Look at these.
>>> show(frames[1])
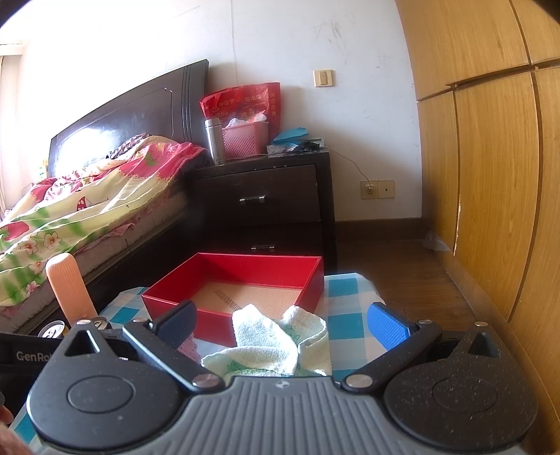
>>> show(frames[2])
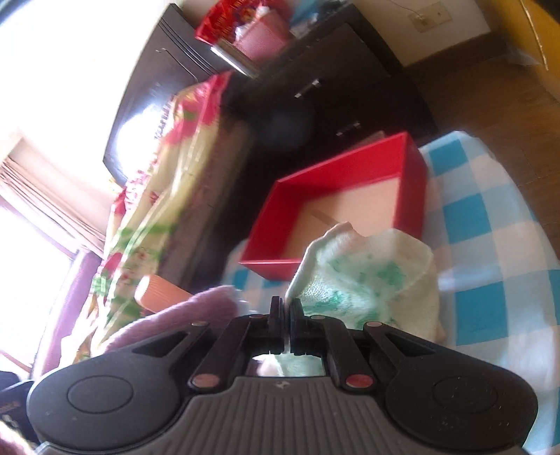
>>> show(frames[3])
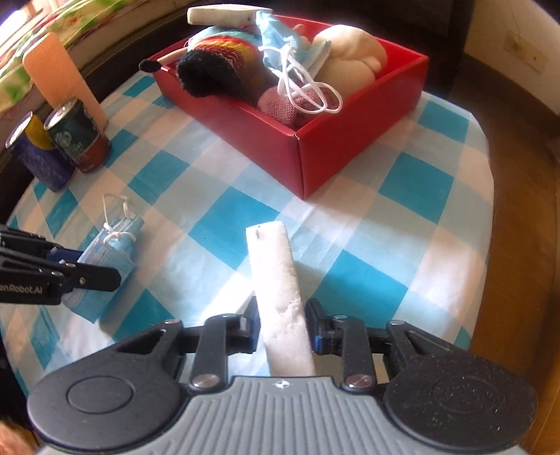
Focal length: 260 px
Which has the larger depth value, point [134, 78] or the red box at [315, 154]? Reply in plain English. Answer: Looking at point [134, 78] and the red box at [315, 154], the one further back is point [134, 78].
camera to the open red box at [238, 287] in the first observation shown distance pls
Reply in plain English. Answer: The depth of the open red box at [238, 287] in the first observation shown is 52.1 cm.
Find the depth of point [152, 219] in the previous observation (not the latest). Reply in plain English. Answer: Point [152, 219] in the previous observation (not the latest) appears at a camera distance of 62.9 cm.
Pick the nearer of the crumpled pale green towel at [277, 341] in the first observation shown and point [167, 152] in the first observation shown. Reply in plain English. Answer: Looking at the crumpled pale green towel at [277, 341] in the first observation shown and point [167, 152] in the first observation shown, what sits nearer the lens is the crumpled pale green towel at [277, 341] in the first observation shown.
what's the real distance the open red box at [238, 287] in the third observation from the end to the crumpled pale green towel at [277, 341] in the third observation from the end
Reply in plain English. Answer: From the open red box at [238, 287] in the third observation from the end to the crumpled pale green towel at [277, 341] in the third observation from the end it is 24.2 cm.
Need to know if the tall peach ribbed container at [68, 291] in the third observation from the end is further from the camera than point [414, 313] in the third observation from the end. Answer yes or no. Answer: no
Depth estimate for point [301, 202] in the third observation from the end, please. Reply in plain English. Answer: The distance between the lens and point [301, 202] in the third observation from the end is 85.1 cm.
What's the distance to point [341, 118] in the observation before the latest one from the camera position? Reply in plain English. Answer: The scene depth at point [341, 118] in the observation before the latest one is 72.6 cm.
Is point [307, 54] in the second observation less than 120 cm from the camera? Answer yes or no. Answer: yes
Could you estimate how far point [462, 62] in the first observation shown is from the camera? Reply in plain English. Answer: The scene depth at point [462, 62] in the first observation shown is 44.8 cm.
